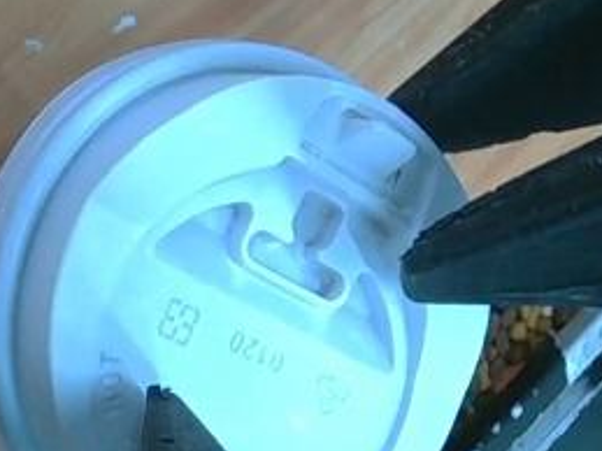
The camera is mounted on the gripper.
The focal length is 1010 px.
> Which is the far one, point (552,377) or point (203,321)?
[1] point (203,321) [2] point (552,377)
[2]
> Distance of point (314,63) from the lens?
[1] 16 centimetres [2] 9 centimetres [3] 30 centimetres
[1]
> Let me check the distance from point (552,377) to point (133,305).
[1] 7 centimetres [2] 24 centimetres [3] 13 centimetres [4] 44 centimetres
[2]
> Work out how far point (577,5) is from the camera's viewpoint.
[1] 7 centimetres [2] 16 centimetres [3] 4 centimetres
[2]
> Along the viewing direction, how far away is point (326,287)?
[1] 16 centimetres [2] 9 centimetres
[1]
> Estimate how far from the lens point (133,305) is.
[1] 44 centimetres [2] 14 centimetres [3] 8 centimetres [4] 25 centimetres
[2]
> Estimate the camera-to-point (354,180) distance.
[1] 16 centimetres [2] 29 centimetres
[1]
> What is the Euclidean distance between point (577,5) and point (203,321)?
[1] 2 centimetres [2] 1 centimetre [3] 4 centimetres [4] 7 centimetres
[4]
